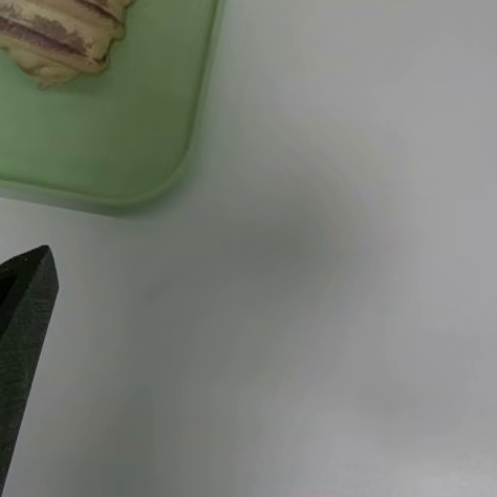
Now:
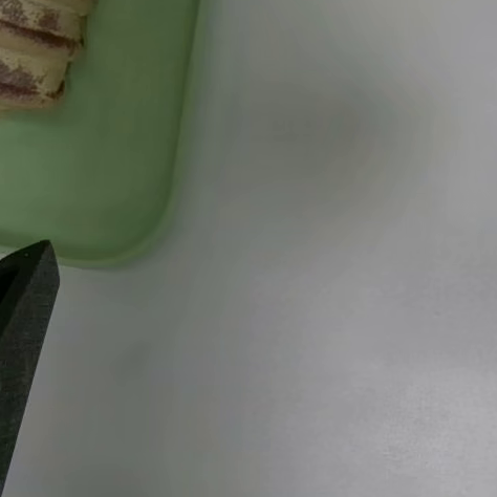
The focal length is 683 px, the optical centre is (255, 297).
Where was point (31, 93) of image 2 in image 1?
[82, 55]
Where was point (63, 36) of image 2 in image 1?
[111, 13]
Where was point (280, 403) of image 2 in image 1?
[279, 332]
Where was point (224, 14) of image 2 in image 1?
[237, 11]
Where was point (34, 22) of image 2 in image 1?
out of view
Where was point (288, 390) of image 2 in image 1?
[287, 320]
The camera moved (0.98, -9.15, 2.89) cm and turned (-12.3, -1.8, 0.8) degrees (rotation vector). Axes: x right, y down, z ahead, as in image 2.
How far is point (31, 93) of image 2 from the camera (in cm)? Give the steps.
Match in image 1: (82, 55)
Lens distortion: small
Corrected for the turn = (82, 55) rotated by (12.3, 1.8, -0.8) degrees = (83, -121)
Disparity in y = -121 - 93 = -214 px
Pixels from centre = -121 - 297 = -418 px
Depth = (focal length * move down - pixels from centre * move ahead) / disparity = (683 * (-9.15) - (-418) * 2.89) / (-214) = (-6249.45 - (-1208.02)) / (-214) = -5041.43 / (-214) = 23.6 cm
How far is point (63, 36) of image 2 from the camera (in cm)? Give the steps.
Match in image 1: (111, 13)
Lens distortion: small
Corrected for the turn = (111, 13) rotated by (12.3, 1.8, -0.8) degrees = (111, -174)
Disparity in y = -174 - 36 = -210 px
Pixels from centre = -174 - 297 = -471 px
Depth = (focal length * move down - pixels from centre * move ahead) / disparity = (683 * (-9.15) - (-471) * 2.89) / (-210) = (-6249.45 - (-1361.19)) / (-210) = -4888.26 / (-210) = 23.3 cm
